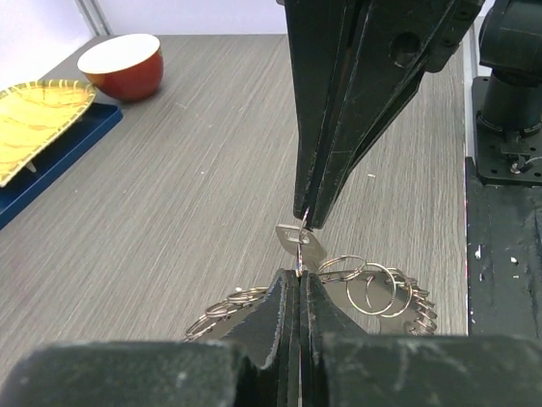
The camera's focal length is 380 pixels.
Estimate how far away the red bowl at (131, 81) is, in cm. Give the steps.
Actual size ≈ 10.1 cm
Edge pixels: (86, 75), (162, 63)
Size in pixels = √((162 - 86)² + (75 - 63)²) = 77 px
Depth = focal length · actual size / size in pixels = 380 · 10.1 / 77 = 49.8 cm
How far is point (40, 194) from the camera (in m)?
0.447
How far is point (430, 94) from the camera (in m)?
0.494
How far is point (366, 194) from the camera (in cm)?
38.8
